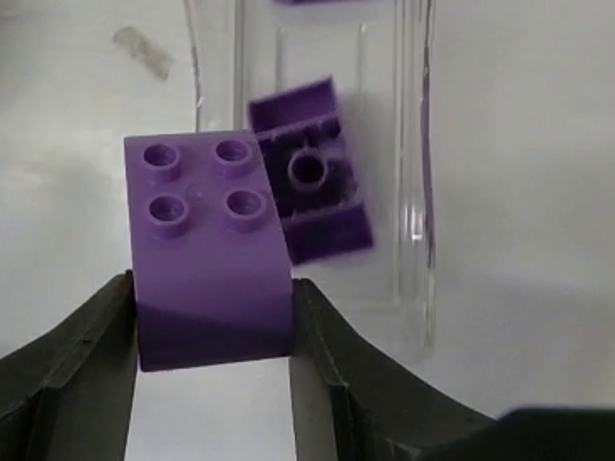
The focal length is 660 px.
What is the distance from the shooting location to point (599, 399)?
0.831 ft

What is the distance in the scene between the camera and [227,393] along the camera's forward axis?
10.56 inches

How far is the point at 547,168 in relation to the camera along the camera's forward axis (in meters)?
0.254

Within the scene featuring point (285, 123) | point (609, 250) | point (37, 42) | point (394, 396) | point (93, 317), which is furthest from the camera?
point (37, 42)

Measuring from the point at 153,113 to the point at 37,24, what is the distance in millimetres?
68

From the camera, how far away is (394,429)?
0.230ft

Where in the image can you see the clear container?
(419, 64)

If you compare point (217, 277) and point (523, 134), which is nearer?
point (217, 277)

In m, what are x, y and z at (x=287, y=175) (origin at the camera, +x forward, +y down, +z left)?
(0.222, -0.019, 0.007)

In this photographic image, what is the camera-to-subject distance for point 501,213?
256mm

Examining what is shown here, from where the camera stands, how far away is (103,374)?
0.342 feet

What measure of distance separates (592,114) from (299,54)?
0.112 m

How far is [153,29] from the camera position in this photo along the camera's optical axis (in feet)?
0.885

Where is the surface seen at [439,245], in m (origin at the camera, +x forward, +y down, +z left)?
(0.258, 0.006, -0.050)

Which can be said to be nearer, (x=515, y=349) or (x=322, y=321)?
(x=322, y=321)

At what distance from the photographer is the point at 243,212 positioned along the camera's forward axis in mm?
146

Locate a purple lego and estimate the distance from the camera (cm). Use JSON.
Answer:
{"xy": [205, 245], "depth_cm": 13.6}

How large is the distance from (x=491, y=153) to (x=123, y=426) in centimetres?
18.2

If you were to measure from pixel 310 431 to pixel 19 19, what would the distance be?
0.252 meters
